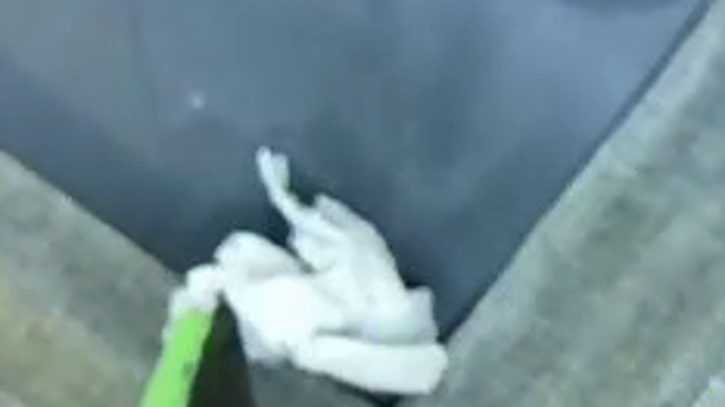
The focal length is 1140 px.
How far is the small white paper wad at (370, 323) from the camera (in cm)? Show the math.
Actual span ~ 6.8 cm
Edge pixels: (228, 238), (447, 369)
Apparent span = sqrt((447 - 228)**2 + (369 - 238)**2) = 255 px
Distance from the camera = focal length * actual span / apparent span = 1140 * 6.8 / 255 = 30.4 cm
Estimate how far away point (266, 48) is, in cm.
30.1
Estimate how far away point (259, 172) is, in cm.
30.3
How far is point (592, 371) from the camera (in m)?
0.299
